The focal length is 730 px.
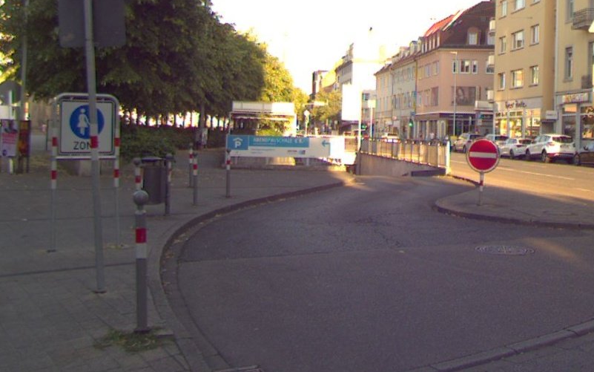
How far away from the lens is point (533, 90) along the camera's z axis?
5483cm

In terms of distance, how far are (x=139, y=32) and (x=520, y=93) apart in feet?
149

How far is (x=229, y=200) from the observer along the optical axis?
1421 centimetres

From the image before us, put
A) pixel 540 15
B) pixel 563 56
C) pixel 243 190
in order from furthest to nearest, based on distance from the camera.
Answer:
pixel 540 15
pixel 563 56
pixel 243 190

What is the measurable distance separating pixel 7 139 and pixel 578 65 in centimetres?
3934

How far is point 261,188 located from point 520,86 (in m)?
46.3

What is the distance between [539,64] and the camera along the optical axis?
53.8m

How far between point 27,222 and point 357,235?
4522 millimetres

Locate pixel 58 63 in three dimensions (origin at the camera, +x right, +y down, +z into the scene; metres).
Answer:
(-6.20, -3.12, 19.85)

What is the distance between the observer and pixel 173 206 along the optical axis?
41.5 feet

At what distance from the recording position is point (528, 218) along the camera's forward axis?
11.8 m

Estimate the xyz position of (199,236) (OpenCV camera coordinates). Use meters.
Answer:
(-1.27, 0.63, 10.09)

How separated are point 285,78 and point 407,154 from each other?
35525 mm

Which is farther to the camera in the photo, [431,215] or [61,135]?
[431,215]

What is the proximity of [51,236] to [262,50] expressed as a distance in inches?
1794

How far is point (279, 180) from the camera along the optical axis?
18074 mm

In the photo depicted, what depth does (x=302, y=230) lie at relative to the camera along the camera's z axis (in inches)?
417

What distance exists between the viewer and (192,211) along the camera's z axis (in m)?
12.3

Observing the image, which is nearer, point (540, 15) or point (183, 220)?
point (183, 220)

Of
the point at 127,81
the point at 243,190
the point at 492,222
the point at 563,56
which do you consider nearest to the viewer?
the point at 492,222

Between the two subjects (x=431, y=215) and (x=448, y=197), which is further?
(x=448, y=197)

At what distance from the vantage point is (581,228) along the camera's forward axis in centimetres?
1101

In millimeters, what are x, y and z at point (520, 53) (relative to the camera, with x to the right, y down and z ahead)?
(18299, -10350, 57480)
